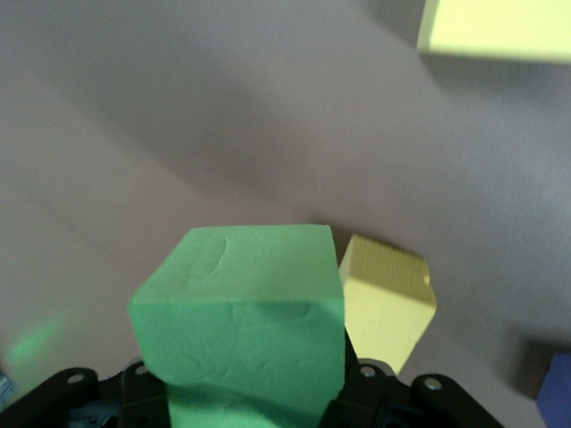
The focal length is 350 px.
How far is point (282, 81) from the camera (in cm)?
23.4
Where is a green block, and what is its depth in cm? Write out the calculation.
Location: (236, 318)
Edge pixels: (134, 330), (343, 324)
Apparent size = √((343 - 134)² + (330 - 324)²) = 209 px
True size ≈ 5.9 cm
Distance = focal length × true size / apparent size = 350 × 5.9 / 209 = 9.9 cm
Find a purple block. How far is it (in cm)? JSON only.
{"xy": [554, 399], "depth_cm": 26.8}
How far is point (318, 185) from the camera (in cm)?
25.8
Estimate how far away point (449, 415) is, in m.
0.091
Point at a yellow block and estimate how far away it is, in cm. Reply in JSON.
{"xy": [389, 296], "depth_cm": 21.5}
